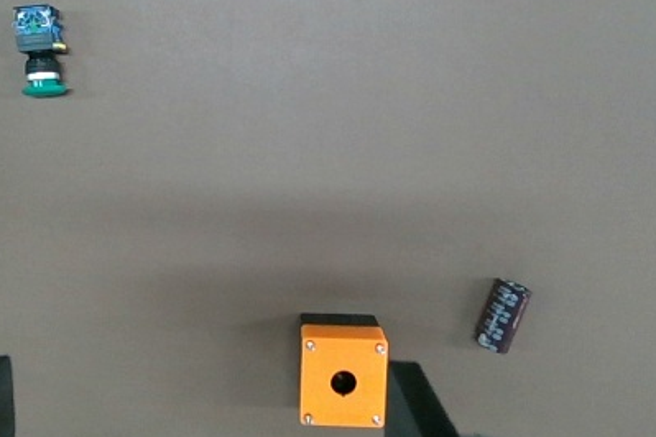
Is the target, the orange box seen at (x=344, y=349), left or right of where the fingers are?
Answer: My answer: right.
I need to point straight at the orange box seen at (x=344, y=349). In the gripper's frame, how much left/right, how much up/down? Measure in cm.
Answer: It's 9.6 centimeters right and 15.6 centimeters down.
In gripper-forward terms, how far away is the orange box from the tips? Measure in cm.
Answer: Looks like 35.8 centimeters.
